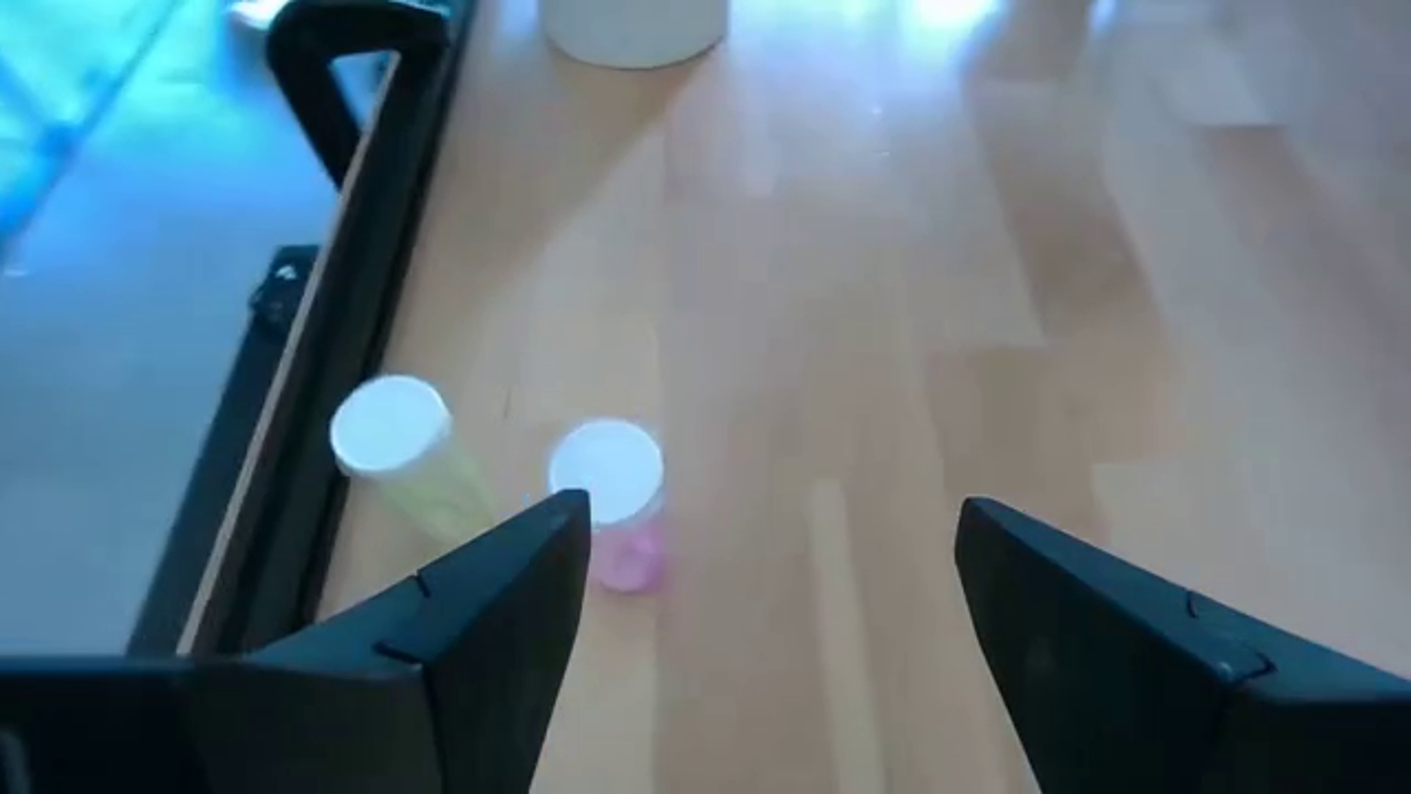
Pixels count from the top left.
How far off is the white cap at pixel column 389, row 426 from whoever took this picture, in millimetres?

172mm

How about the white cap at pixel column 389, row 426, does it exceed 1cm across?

Yes

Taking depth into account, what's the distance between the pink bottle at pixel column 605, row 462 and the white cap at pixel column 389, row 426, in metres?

0.054m

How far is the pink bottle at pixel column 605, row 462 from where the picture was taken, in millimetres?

166mm

